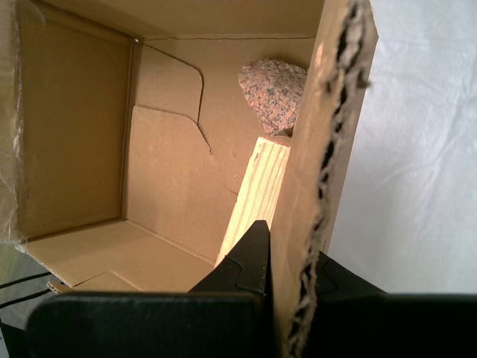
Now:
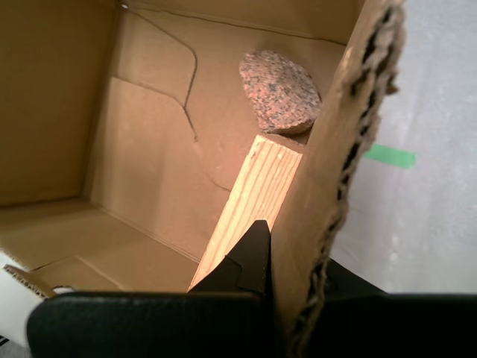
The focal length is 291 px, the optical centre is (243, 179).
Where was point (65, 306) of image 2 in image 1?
on the gripper
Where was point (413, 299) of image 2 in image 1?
on the gripper
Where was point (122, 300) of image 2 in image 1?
on the gripper
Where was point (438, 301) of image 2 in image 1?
on the gripper
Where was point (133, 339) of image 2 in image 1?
on the gripper
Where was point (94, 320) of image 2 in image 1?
on the gripper
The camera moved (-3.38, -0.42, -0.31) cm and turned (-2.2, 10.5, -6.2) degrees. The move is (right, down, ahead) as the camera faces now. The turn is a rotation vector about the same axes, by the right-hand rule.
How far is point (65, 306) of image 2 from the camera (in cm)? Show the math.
Match in image 1: it moves with the camera, so can't triangulate
Depth by eye ≈ 3.4 cm
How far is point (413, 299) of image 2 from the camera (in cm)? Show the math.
Match in image 1: it moves with the camera, so can't triangulate
Depth by eye ≈ 3.5 cm
